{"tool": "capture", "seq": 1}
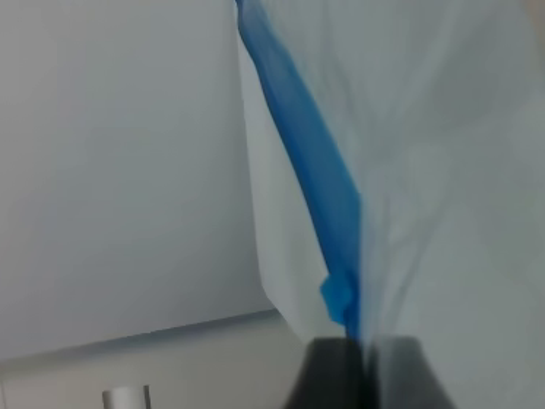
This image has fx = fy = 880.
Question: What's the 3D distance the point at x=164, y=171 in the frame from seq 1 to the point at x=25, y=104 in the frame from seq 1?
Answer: about 137 mm

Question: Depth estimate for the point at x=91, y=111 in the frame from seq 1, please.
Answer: about 802 mm

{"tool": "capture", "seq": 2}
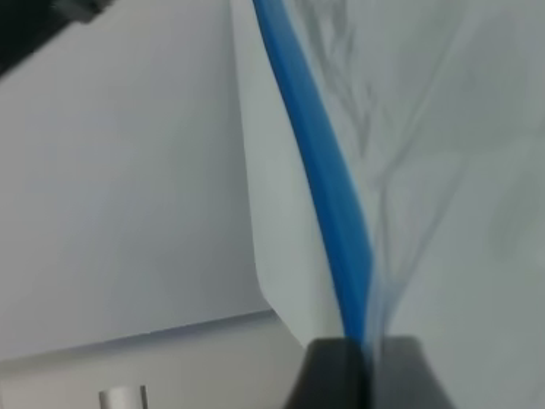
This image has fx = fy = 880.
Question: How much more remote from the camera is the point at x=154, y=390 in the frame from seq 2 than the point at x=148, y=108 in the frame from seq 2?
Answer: about 643 mm

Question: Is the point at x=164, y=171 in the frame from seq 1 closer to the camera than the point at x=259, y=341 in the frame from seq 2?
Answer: yes

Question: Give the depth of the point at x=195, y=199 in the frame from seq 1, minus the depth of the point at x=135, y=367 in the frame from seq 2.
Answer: -571 mm

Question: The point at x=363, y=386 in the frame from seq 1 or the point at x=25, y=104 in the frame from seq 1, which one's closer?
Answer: the point at x=363, y=386 in the frame from seq 1

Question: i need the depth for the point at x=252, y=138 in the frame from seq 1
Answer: about 834 mm

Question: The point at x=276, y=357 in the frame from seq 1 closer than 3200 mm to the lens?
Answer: yes

